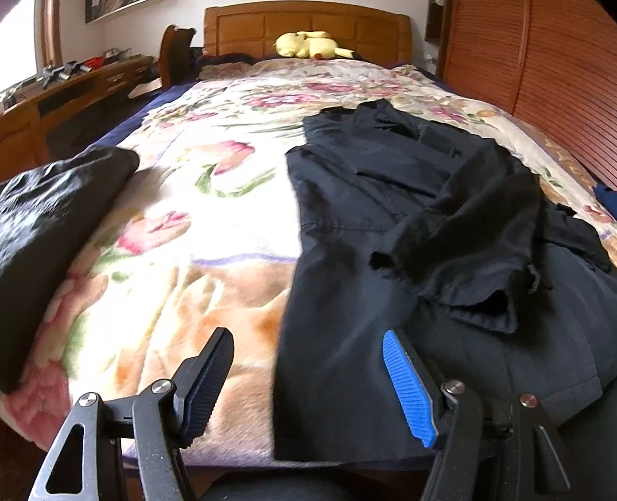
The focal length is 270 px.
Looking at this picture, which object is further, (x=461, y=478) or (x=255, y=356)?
(x=255, y=356)

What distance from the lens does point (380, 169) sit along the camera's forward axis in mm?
315

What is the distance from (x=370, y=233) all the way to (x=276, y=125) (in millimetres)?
373

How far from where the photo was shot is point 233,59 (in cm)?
130.6

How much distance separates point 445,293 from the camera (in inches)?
5.82

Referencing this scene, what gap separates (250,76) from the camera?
1102 mm

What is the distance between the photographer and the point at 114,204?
28.7cm

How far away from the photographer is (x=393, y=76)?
1.261 metres

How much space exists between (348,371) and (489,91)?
1.574 metres

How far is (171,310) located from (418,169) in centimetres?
30.9

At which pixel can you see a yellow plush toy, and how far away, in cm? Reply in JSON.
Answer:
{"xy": [311, 45], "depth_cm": 131.9}

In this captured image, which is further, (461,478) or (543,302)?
(543,302)

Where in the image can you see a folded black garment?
(27,233)

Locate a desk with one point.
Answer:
(49, 96)

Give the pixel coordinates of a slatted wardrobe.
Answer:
(559, 65)

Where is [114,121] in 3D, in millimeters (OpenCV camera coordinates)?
(-959, -657, 999)

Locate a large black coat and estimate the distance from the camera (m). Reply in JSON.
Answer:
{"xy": [373, 216], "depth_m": 0.240}

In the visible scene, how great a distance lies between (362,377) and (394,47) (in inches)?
83.80

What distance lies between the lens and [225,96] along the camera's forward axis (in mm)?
751

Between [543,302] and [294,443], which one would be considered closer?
[294,443]

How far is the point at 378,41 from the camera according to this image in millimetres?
1460

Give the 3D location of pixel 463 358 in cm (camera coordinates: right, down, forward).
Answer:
(8.7, 5.9, 12.7)
